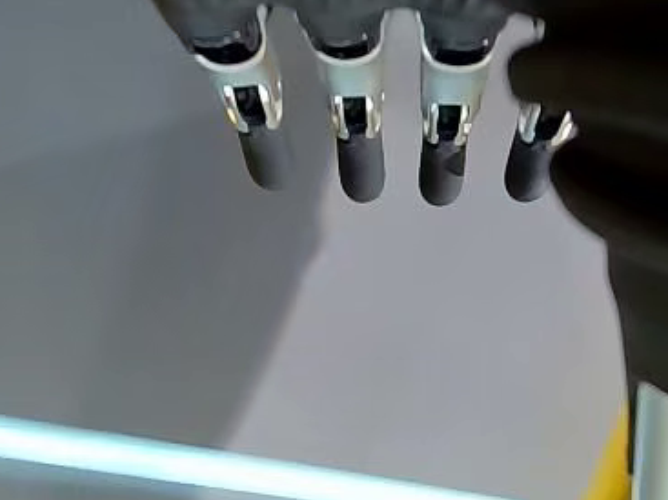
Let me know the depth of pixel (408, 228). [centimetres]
Its depth is about 75.0 cm.
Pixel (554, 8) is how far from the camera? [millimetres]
62 mm.
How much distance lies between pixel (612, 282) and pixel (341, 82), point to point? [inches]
About 3.6 in apart.
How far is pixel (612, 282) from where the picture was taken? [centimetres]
Pixel (612, 282) sits about 6.2 cm away.
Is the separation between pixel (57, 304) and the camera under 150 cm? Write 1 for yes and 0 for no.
1
